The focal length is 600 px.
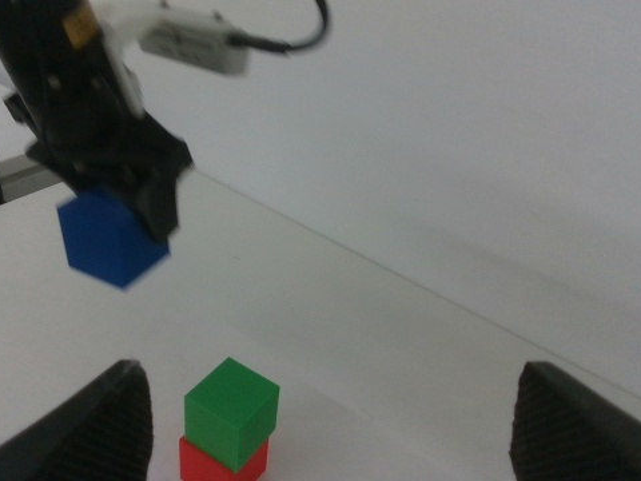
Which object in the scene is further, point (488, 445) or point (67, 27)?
point (488, 445)

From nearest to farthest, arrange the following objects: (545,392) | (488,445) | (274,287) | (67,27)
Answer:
(545,392) < (67,27) < (488,445) < (274,287)

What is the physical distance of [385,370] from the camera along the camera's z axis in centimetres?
62.5

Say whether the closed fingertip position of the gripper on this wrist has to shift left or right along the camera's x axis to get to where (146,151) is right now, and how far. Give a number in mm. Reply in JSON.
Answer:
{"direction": "left", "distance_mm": 105}

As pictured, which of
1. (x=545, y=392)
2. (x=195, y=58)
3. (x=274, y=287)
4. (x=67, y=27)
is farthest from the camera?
(x=274, y=287)

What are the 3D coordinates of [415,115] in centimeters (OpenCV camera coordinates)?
(10.3, -13.5, 65.8)

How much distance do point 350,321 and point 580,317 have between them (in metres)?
0.242

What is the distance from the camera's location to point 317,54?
27.54 inches

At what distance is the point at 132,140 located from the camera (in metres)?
0.350

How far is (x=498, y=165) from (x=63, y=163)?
0.430 meters

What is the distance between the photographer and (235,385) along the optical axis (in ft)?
1.458

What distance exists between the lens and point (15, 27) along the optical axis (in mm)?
296

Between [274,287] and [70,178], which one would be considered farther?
[274,287]

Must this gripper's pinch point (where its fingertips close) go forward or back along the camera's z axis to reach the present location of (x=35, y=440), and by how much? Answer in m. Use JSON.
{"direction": "back", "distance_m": 0.037}

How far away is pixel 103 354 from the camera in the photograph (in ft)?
1.971

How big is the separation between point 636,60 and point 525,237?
20.0 centimetres

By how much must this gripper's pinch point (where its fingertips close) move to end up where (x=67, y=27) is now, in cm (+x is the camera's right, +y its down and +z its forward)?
(-13.3, -14.0, 18.9)

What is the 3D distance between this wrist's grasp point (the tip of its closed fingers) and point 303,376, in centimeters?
49.8

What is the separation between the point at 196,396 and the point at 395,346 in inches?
11.02

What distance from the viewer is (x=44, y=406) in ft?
1.790

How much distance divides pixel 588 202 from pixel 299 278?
0.325 meters

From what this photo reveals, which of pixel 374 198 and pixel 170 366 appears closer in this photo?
pixel 170 366

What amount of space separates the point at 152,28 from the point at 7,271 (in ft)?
1.431

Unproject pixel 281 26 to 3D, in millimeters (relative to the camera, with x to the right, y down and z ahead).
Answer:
(-47, -253, 713)

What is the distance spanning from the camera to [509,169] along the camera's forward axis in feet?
2.037

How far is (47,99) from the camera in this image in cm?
32.7

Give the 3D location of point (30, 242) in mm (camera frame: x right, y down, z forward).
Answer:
(-354, 2, 731)
